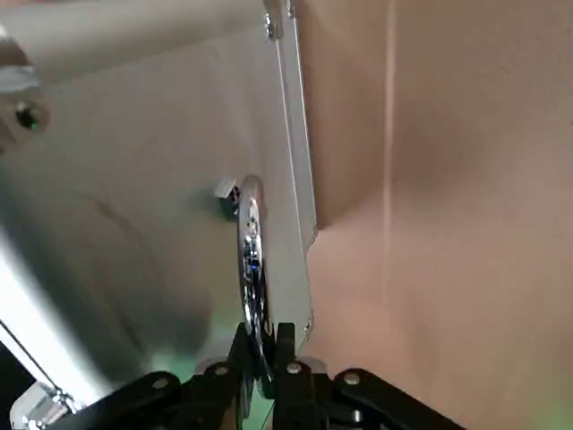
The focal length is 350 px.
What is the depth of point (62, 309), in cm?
10.5
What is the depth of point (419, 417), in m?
0.085
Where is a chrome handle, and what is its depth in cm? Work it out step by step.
Location: (255, 297)
Endpoints: (247, 176), (263, 395)
Size in pixels = √((263 − 247)² + (395 − 176)²) = 220 px
Physical size ≈ 8.7 cm
Distance from the camera = focal length × physical size ÷ size in pixels = 350 × 8.7 ÷ 220 = 13.8 cm
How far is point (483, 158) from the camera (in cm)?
28.7
